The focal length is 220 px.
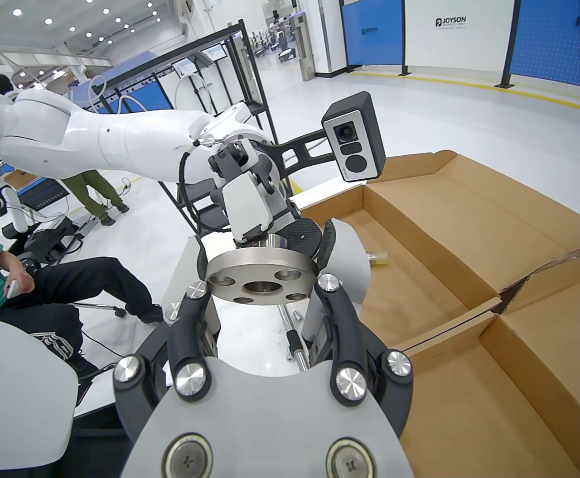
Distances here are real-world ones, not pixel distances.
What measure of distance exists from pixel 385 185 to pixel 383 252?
16.2 centimetres

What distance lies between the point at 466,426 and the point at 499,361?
0.302 ft

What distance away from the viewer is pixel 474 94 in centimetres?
206.2

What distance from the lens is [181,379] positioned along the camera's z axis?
5.6cm

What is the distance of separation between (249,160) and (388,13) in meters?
3.978

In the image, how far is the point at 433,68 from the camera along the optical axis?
268.4 cm

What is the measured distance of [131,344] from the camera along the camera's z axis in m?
1.170

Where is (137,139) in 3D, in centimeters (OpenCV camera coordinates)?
(-18.3, -10.7, 28.2)

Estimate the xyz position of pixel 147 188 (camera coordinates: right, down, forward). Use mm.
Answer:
(-1674, -433, 2777)

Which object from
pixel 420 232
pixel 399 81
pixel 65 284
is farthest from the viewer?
pixel 399 81

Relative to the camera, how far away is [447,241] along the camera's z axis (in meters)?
0.336

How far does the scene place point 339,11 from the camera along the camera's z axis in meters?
3.166

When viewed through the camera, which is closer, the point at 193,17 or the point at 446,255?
the point at 446,255

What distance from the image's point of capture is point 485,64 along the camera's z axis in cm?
210.9

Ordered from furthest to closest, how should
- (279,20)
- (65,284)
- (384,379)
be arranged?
(279,20), (65,284), (384,379)

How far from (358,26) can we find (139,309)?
440.1cm

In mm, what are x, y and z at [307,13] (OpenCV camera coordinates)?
(452, -3208, 3243)

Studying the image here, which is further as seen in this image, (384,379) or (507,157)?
(507,157)

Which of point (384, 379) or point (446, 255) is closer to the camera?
point (384, 379)

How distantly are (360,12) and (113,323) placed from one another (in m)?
4.608

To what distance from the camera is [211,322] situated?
0.086 metres

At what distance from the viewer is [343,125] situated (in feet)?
0.590

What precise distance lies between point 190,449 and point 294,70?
16.179 ft
